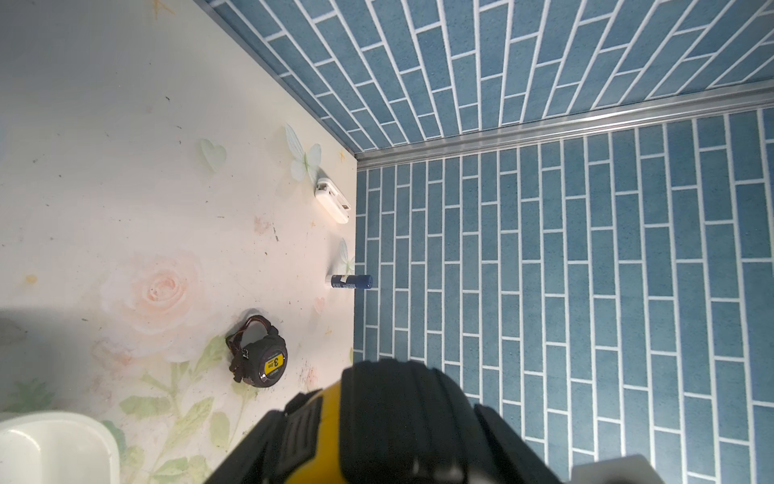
1. what is distance of the yellow-black tape measure seen at <331, 419> to the camera
about 2.9 in
2. So is the yellow-black tape measure seen at <331, 419> left of the fingers, or right of them?
left
